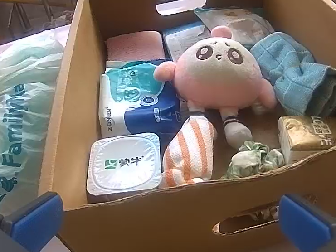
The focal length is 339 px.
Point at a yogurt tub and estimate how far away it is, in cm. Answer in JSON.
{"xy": [124, 166], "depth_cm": 28.3}
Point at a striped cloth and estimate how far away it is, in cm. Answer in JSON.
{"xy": [190, 153], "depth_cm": 29.6}
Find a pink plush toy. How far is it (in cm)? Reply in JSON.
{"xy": [217, 78], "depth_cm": 35.0}
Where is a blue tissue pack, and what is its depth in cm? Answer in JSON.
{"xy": [135, 99], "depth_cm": 37.6}
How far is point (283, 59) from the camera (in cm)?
38.8
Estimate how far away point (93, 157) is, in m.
0.295
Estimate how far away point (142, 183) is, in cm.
26.6
